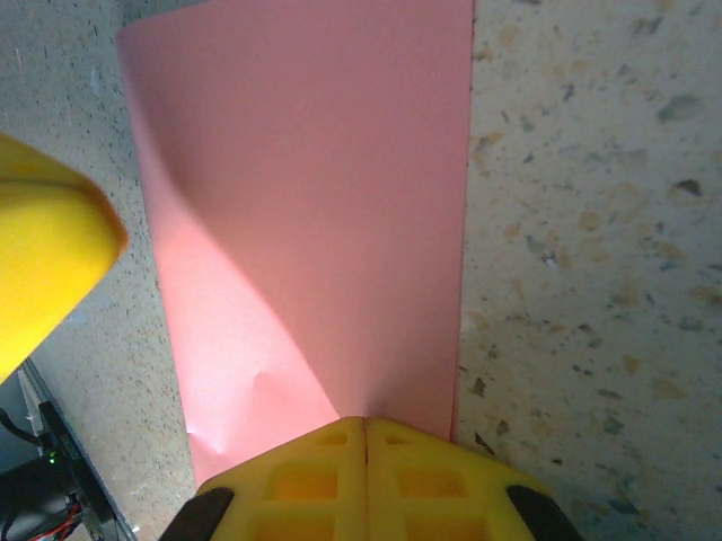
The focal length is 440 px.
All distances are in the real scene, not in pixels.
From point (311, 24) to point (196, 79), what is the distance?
0.043 m

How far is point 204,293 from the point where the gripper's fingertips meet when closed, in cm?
6.7

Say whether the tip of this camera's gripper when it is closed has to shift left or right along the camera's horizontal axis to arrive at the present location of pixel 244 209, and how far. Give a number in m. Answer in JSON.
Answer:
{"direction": "left", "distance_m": 0.029}

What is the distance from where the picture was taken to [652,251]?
1.98 inches

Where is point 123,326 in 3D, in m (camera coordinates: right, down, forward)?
(-0.114, 0.024, 0.209)

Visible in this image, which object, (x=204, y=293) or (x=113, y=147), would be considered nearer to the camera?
(x=204, y=293)

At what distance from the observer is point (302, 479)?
0.072m

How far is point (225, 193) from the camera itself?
0.108 m

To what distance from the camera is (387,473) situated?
0.220 feet

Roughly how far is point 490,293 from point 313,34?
2.13 inches

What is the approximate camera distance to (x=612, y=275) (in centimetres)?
5.4

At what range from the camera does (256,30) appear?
8.8cm

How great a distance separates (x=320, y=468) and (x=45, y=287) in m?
0.056

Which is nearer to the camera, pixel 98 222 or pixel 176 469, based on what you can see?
pixel 98 222

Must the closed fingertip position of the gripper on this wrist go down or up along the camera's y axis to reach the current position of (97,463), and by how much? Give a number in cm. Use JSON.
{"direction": "down", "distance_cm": 11.5}

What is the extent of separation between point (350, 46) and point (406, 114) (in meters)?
0.016

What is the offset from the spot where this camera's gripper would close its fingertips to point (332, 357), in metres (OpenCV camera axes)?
(-0.008, -0.017, 0.002)

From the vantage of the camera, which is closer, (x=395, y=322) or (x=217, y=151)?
(x=395, y=322)

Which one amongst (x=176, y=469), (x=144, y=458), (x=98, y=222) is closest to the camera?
(x=98, y=222)

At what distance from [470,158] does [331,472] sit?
5.3 cm

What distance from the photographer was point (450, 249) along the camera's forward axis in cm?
6.9

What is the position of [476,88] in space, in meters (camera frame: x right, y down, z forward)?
(0.016, -0.026, 0.061)

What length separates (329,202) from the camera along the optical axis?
8.4 centimetres

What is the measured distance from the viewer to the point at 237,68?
0.309 ft

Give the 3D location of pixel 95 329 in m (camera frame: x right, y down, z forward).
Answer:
(-0.153, 0.031, 0.251)

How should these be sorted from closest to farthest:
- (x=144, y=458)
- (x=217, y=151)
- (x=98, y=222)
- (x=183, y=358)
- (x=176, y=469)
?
(x=98, y=222)
(x=217, y=151)
(x=183, y=358)
(x=176, y=469)
(x=144, y=458)

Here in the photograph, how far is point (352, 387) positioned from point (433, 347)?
2.4cm
